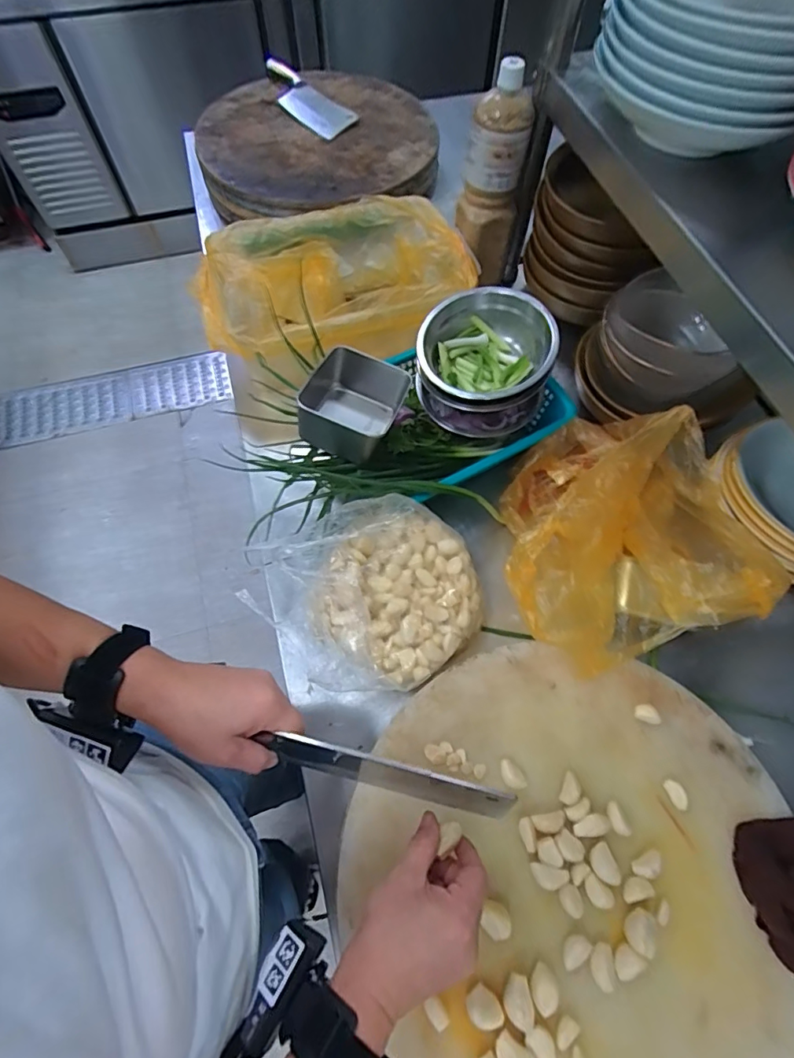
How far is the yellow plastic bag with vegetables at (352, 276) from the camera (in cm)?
74.5
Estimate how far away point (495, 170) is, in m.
0.703
